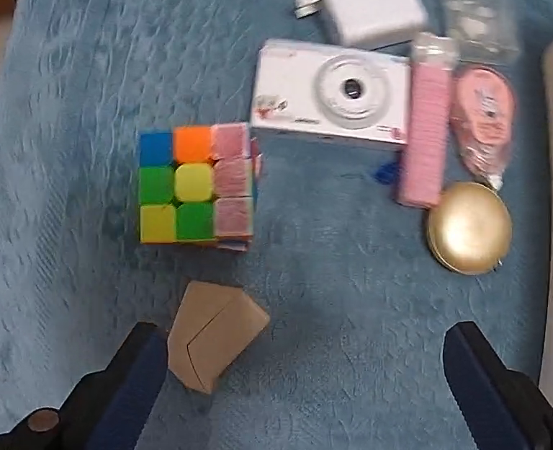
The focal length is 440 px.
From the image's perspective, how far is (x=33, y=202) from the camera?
0.843 ft

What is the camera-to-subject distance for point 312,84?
0.243 metres

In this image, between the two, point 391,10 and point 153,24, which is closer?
point 391,10

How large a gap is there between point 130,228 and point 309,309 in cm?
11.6

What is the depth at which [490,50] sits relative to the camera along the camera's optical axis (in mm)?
264

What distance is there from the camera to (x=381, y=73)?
0.788 ft

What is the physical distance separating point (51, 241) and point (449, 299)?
24.9 centimetres

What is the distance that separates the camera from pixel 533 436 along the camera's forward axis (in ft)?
0.213

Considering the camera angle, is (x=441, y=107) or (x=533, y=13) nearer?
(x=441, y=107)

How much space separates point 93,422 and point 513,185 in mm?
271

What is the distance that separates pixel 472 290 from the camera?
0.828ft

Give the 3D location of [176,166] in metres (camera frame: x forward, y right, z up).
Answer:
(0.206, -0.047, 0.027)

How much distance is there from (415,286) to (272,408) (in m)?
0.111

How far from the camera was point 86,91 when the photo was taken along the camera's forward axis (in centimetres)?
26.2

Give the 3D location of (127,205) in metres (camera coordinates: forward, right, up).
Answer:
(0.257, -0.090, 0.011)

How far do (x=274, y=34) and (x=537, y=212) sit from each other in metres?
0.208

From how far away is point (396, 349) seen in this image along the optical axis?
250mm

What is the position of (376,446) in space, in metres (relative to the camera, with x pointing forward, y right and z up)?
(0.245, 0.060, -0.137)

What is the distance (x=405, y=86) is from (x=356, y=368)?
0.168 meters

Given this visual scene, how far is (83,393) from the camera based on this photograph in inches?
3.19
